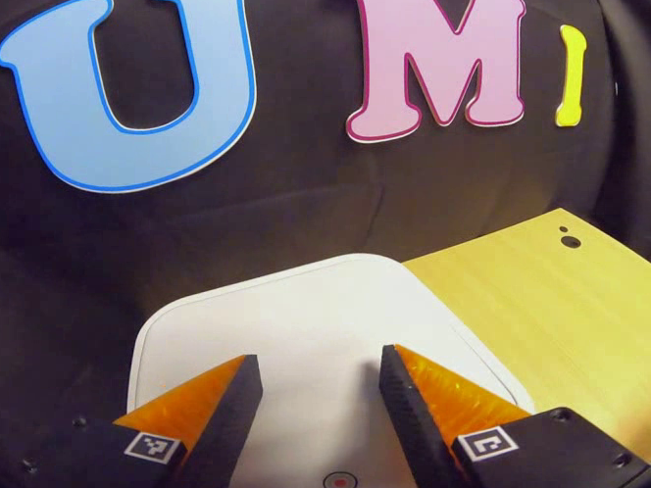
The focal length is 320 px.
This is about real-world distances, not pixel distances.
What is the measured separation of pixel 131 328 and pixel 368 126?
0.59 m

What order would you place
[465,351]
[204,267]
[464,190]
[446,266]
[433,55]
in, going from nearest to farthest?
[465,351], [433,55], [204,267], [464,190], [446,266]

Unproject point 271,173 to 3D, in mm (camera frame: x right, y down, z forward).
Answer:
(-73, -106, 405)

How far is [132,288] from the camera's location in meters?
0.45

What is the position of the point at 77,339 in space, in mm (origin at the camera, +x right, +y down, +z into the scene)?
(-491, 225, 455)

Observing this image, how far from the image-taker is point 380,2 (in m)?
0.28

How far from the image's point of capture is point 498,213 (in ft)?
2.13

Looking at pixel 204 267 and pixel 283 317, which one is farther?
pixel 204 267

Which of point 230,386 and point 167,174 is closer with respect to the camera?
point 230,386

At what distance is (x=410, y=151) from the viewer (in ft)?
1.50

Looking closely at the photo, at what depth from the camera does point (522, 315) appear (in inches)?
19.35

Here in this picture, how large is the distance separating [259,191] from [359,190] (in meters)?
0.16

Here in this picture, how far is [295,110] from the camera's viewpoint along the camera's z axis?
357 millimetres

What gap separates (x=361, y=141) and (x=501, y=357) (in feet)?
1.47

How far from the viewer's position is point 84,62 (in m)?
0.21

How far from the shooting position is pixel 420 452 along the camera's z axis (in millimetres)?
75

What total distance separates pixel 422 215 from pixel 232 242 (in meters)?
0.34

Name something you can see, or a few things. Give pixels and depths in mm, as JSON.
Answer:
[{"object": "bin lid", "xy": [293, 311], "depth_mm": 207}]
